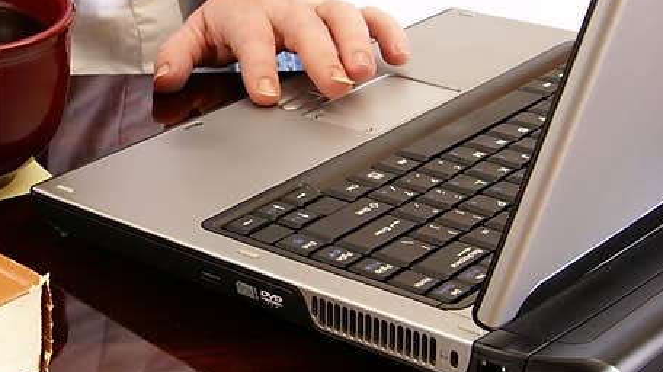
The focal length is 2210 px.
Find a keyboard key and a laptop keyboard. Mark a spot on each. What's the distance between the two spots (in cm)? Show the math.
Keyboard key: pixel (345, 220), depth: about 93.2 cm
Laptop keyboard: pixel (412, 202), depth: about 94.9 cm
Offset in the image plane: about 3.2 cm
Depth offset = 94.9 - 93.2 = 1.7 cm
Straight-line distance = sqrt(offset in the image plane^2 + depth offset^2) = sqrt(3.2^2 + 1.7^2) = 3.6 cm
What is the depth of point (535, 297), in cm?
84.4
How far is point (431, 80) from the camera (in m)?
1.111
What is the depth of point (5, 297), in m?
0.843
